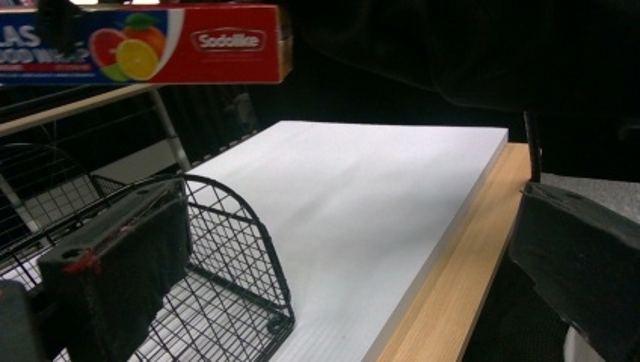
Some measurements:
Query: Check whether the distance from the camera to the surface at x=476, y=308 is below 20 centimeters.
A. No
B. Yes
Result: A
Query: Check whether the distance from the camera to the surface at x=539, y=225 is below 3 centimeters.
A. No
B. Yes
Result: A
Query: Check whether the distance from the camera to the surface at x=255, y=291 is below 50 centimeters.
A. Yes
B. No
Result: A
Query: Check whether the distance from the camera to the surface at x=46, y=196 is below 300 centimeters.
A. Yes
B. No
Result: A
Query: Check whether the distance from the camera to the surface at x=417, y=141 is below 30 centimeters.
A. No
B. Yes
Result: A
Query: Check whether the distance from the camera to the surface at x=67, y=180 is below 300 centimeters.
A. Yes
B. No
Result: A
